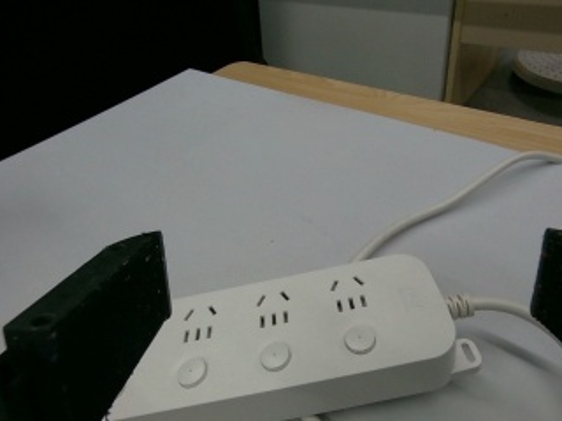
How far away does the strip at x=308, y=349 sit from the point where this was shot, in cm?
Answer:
about 18.3 cm
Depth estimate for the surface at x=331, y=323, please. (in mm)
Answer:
about 191 mm
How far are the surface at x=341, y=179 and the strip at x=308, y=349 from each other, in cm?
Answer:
about 18.9 cm
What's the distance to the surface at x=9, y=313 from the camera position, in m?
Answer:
about 0.283 m
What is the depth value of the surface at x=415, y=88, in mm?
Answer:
about 1436 mm
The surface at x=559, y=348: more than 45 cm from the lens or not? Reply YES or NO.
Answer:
NO
